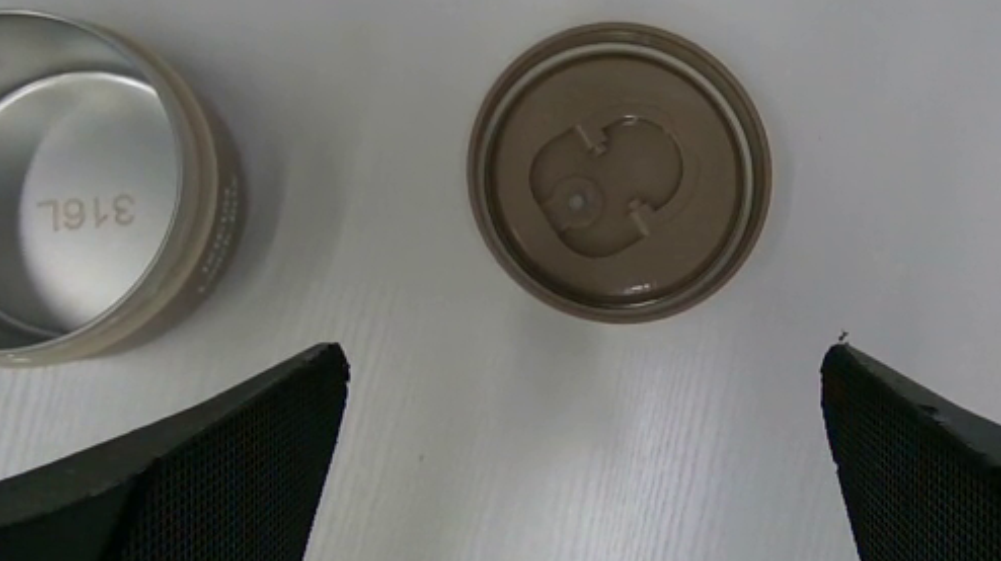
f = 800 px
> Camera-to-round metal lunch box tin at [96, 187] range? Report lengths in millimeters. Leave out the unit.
294
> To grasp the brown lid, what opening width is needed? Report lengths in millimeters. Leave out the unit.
115
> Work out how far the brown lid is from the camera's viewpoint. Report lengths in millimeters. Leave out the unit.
309
